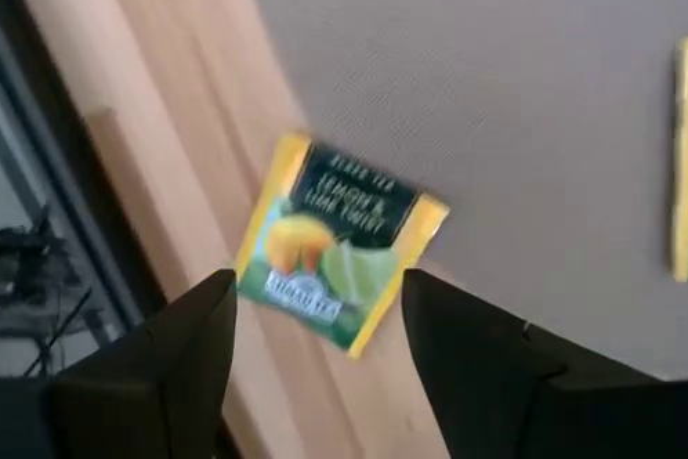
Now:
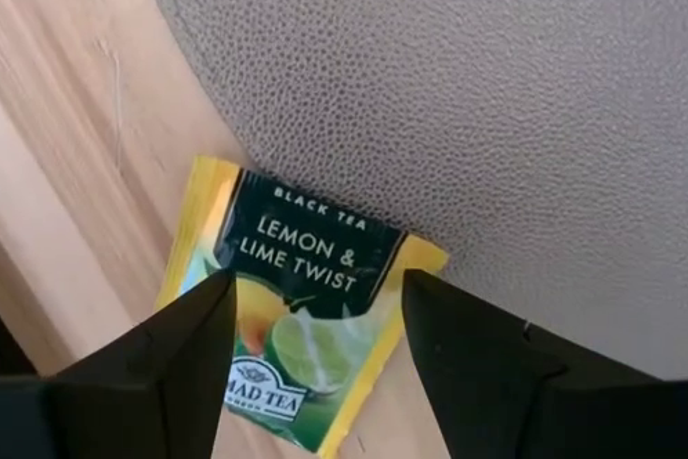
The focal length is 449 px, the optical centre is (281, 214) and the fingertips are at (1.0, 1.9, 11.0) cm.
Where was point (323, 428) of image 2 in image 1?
[353, 332]
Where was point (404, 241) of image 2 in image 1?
[418, 198]
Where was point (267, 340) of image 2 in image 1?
[318, 263]
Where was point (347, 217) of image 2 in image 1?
[380, 180]
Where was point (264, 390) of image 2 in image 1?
[313, 299]
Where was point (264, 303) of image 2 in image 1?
[318, 236]
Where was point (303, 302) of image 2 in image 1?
[346, 235]
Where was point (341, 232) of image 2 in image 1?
[376, 190]
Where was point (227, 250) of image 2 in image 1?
[297, 198]
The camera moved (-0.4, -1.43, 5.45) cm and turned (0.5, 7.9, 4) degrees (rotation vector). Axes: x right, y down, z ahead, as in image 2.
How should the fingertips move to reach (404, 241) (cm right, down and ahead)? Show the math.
Match in image 1: (418, 198)
Lens distortion: small
Corrected for the turn = (418, 198) rotated by (-0.5, -7.9, -4) degrees = (351, 195)
Parallax in x = 351 - 404 = -53 px
Pixels from centre = 351 - 281 = 70 px
Depth = (focal length · move right - pixels from centre · move ahead) / parallax = (449 · (-0.4) - 70 · 5.45) / (-53) = (-179.6 - 381.5) / (-53) = -561.1 / (-53) = 10.6 cm
Right of the camera = (x - centre x) · depth / focal length = (404 - 281) · 10.6 / 449 = 2.9 cm
Down from the camera = (y - centre y) · depth / focal length = (241 - 214) · 10.6 / 449 = 0.6 cm
From the fingertips = (right, down, depth) - fingertips = (2.9, 0.6, 10.6) - (1.0, 1.9, 11.0) = (1.9, -1.3, -0.4) cm
Between the fingers? maybe
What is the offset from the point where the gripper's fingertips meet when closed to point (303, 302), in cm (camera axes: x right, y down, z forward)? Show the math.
Match in image 1: (346, 235)
Lens distortion: small
Corrected for the turn = (346, 235) rotated by (-0.5, -7.9, -4) degrees = (285, 236)
Parallax in y = 236 - 302 = -66 px
Pixels from centre = 236 - 214 = 22 px
Depth = (focal length · move down - pixels from centre · move ahead) / parallax = (449 · (-1.43) - 22 · 5.45) / (-66) = (-642.07 - 119.9) / (-66) = -761.97 / (-66) = 11.5 cm
Right of the camera = (x - centre x) · depth / focal length = (303 - 281) · 11.5 / 449 = 0.6 cm
Down from the camera = (y - centre y) · depth / focal length = (302 - 214) · 11.5 / 449 = 2.3 cm
From the fingertips = (right, down, depth) - fingertips = (0.6, 2.3, 11.5) - (1.0, 1.9, 11.0) = (-0.4, 0.4, 0.5) cm
Between the fingers? yes
